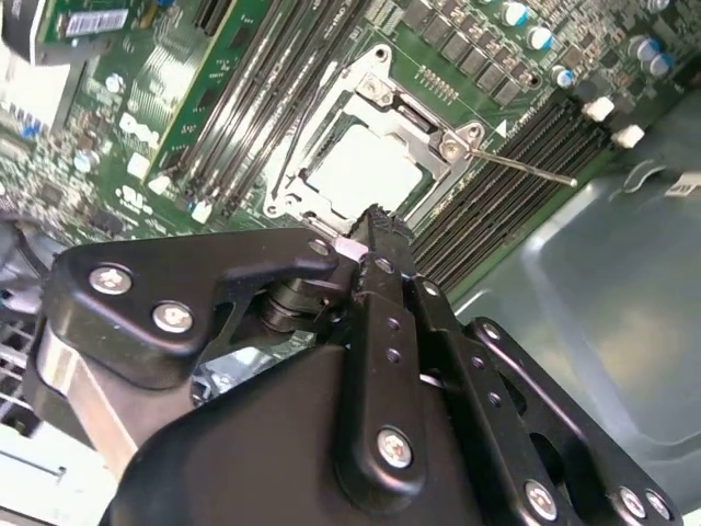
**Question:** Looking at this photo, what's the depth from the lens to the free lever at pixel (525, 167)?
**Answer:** 209 mm from the camera.

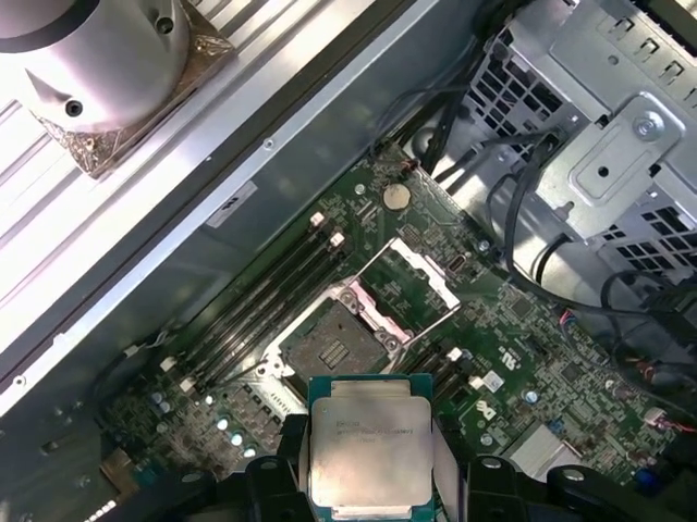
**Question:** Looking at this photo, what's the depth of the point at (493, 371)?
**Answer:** 313 mm from the camera.

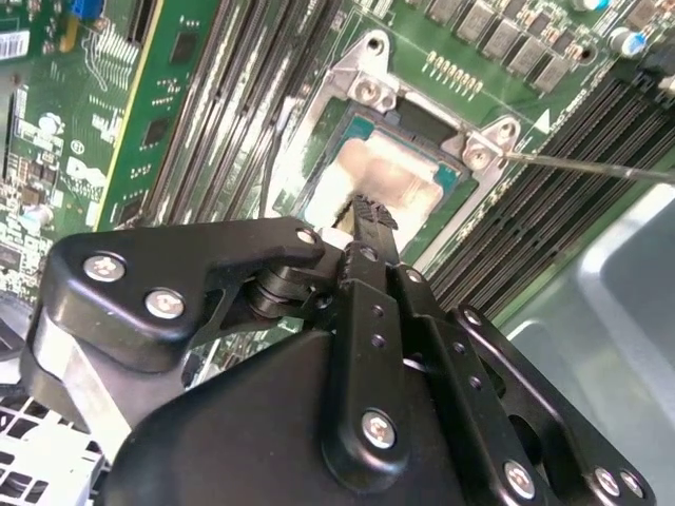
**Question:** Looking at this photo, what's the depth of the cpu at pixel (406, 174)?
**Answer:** 154 mm from the camera.

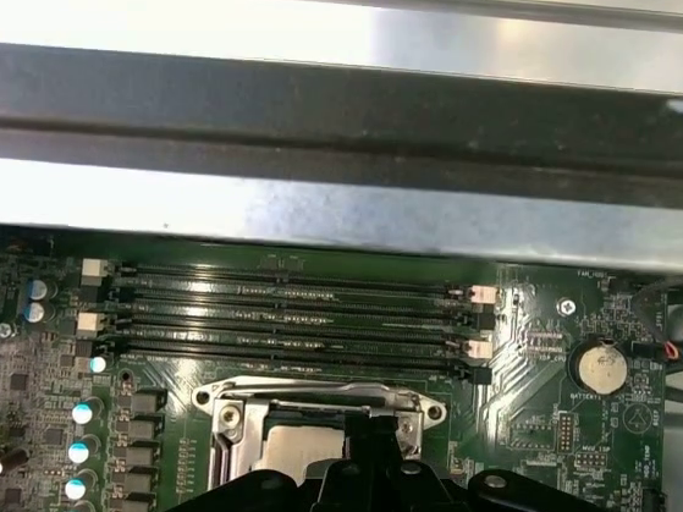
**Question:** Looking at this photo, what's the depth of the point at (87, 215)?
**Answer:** 50 mm from the camera.

